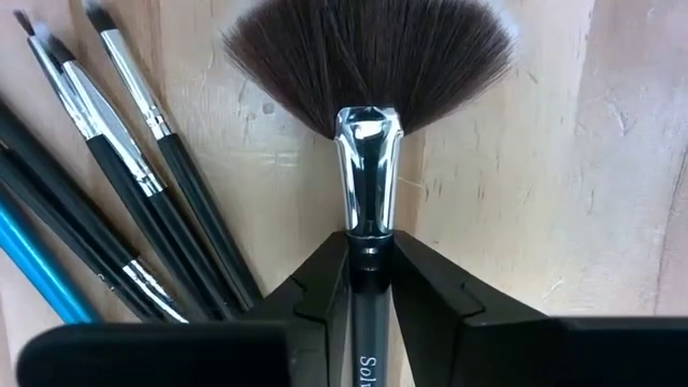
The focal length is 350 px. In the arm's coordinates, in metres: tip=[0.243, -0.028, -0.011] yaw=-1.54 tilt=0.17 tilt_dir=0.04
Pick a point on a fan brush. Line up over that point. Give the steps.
Fan brush: pixel (366, 65)
Going straight down, the gripper lands at: (375, 253)
Offset right in the picture ~ -0.004 m
Offset up in the picture ~ 0.055 m
Picture right, in the arm's axes = (cos(yaw), sin(yaw)) = (cos(-1.54), sin(-1.54)) = (0.031, -1.000)
Picture up, in the arm's axes = (-sin(yaw), cos(yaw)) = (1.000, 0.031)
Move = offset right * picture right + offset up * picture up = -0.004 * (0.031, -1.000) + 0.055 * (1.000, 0.031) = (0.055, 0.006) m
Target = tip + move = (0.243, -0.028) + (0.055, 0.006) = (0.298, -0.022) m
Distance to move = sqrt(0.055**2 + 0.006**2) = 0.055 m
Lined up to begin with (within 0.02 m)? 0.055 >= 0.02, so no
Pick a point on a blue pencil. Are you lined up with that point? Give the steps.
Blue pencil: pixel (44, 268)
Going straight down, the gripper lands at: (375, 253)
Offset right in the picture ~ -0.098 m
Offset up in the picture ~ -0.002 m
Picture right, in the arm's axes = (cos(yaw), sin(yaw)) = (cos(-1.54), sin(-1.54)) = (0.031, -1.000)
Picture up, in the arm's axes = (-sin(yaw), cos(yaw)) = (1.000, 0.031)
Move = offset right * picture right + offset up * picture up = -0.098 * (0.031, -1.000) + (-0.002) * (1.000, 0.031) = (-0.005, 0.098) m
Target = tip + move = (0.243, -0.028) + (-0.005, 0.098) = (0.238, 0.070) m
Distance to move = sqrt((-0.005)**2 + 0.098**2) = 0.098 m
Lined up (within 0.02 m)? 0.098 >= 0.02, so no
